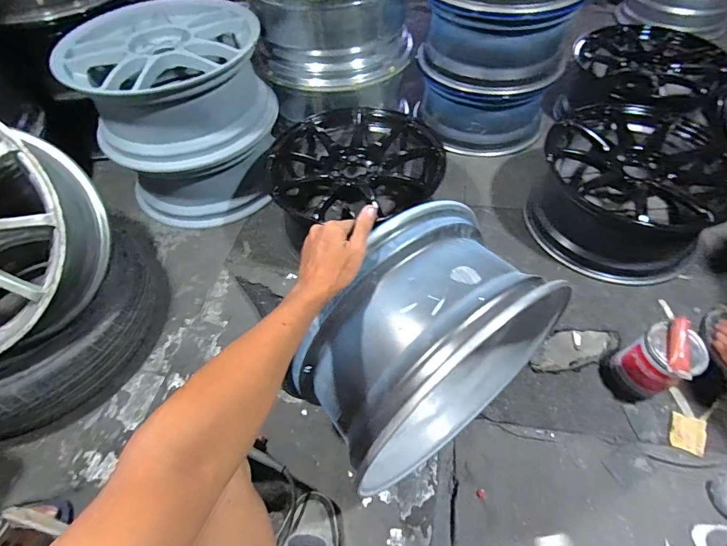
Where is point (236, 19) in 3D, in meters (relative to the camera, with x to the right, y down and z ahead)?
(-0.315, -0.629, 1.047)

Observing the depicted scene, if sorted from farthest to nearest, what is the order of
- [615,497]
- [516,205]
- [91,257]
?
[516,205], [91,257], [615,497]

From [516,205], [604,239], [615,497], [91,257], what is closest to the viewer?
[615,497]

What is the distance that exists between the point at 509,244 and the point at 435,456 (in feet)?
1.854

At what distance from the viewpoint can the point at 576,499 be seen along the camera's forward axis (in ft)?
2.400

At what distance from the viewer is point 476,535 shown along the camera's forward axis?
2.339 feet

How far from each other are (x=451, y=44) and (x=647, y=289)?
78.8cm

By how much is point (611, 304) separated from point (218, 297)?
911mm

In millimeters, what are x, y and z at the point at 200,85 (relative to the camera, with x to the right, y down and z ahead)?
(-362, -417, 940)

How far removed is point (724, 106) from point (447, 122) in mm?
791

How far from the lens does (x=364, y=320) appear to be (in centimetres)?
54.4

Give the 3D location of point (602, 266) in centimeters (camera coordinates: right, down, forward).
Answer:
(59.3, -1.7, 104.5)

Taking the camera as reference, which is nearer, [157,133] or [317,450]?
[317,450]

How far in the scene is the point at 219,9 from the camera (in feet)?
3.434

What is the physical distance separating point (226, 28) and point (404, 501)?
3.742ft

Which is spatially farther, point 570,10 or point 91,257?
point 570,10

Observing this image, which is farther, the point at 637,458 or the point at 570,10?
the point at 570,10

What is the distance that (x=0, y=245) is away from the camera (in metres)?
1.021

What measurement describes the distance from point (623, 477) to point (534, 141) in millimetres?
964

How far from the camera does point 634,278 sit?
3.289 feet

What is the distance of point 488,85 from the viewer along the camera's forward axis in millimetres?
1217

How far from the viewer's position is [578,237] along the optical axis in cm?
106.0

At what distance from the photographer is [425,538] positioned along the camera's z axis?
2.320 feet
